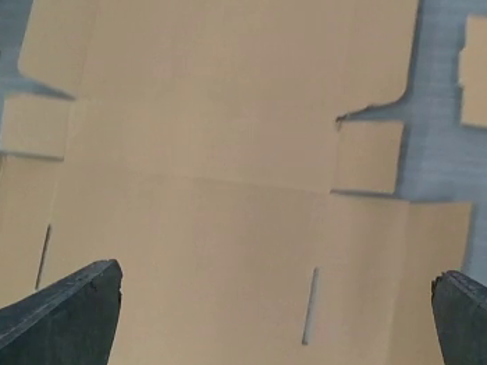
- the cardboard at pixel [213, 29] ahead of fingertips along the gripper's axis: 35.6 cm.
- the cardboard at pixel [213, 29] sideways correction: Left: 6.3 cm.
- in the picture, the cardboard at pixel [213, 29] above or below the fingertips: Above.
